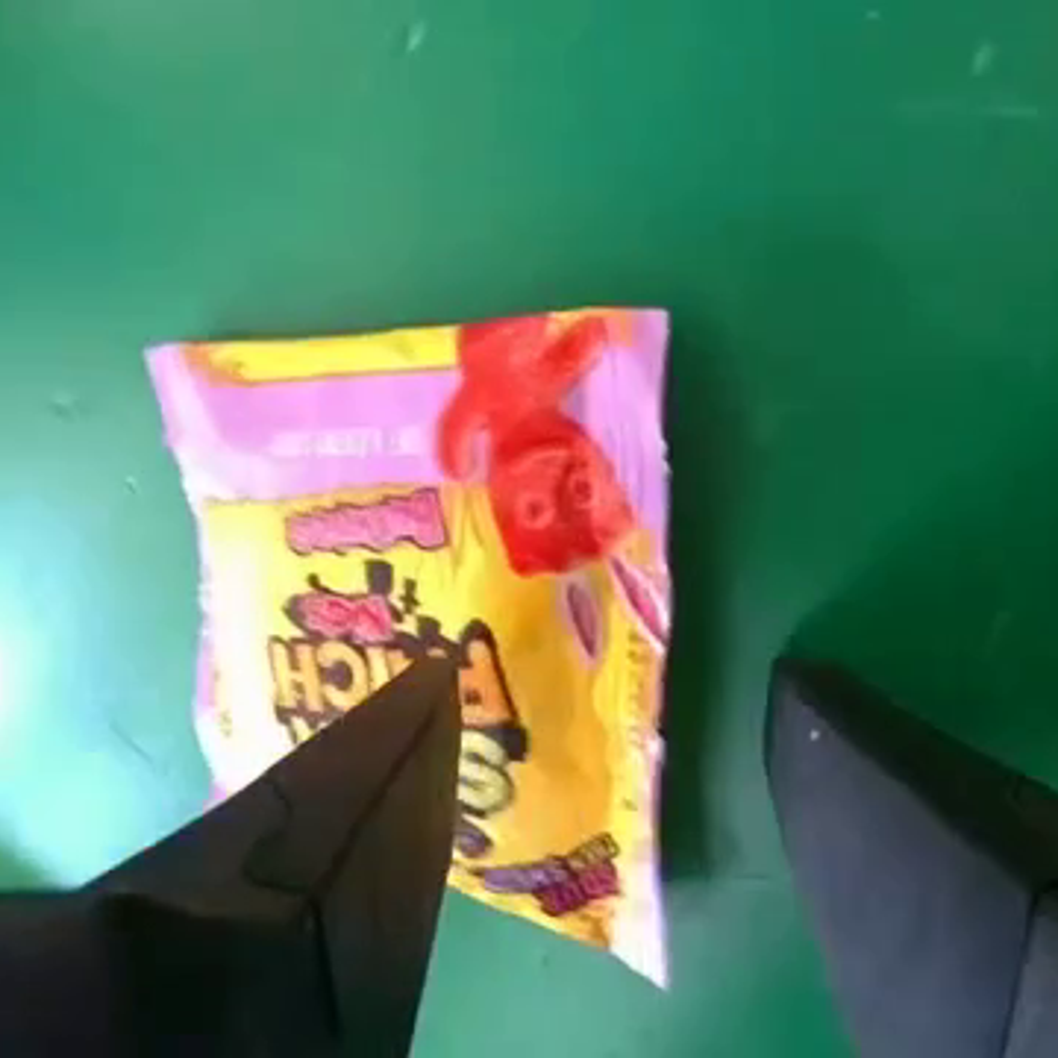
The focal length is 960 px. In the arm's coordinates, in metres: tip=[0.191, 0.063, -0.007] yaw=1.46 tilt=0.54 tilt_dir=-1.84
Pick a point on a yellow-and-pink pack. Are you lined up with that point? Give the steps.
Yellow-and-pink pack: at (433, 636)
Where the gripper would land: (626, 703)
Gap right in the picture ≈ -0.021 m
Gap up in the picture ≈ 0.008 m
Picture right, in the arm's axes = (cos(yaw), sin(yaw)) = (cos(1.46), sin(1.46)) = (0.111, 0.994)
Picture up, in the arm's axes = (-sin(yaw), cos(yaw)) = (-0.994, 0.111)
Move = gap right × picture right + gap up × picture up = -0.021 × (0.111, 0.994) + 0.008 × (-0.994, 0.111) = (-0.010, -0.020) m
Target = tip + move = (0.191, 0.063) + (-0.010, -0.020) = (0.181, 0.043) m
Length of the move = √((-0.010)² + (-0.020)²) = 0.022 m
Lined up (within 0.02 m)? 0.022 ≥ 0.02, so no
